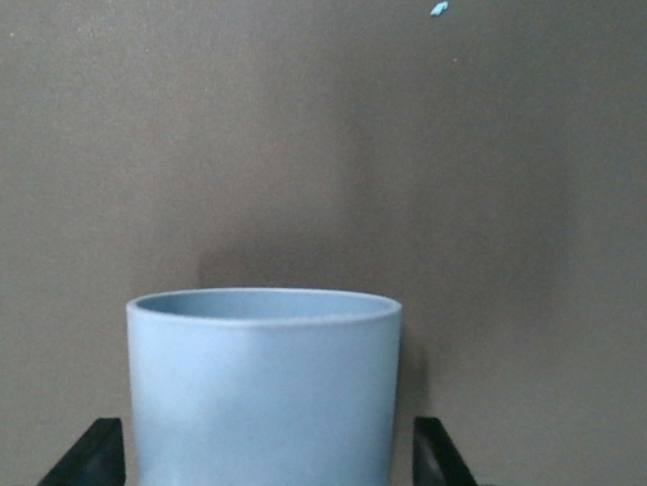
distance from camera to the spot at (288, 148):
0.190 m
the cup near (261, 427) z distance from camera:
0.115 m
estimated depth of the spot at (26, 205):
0.183 m
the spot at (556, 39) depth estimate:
0.199 m
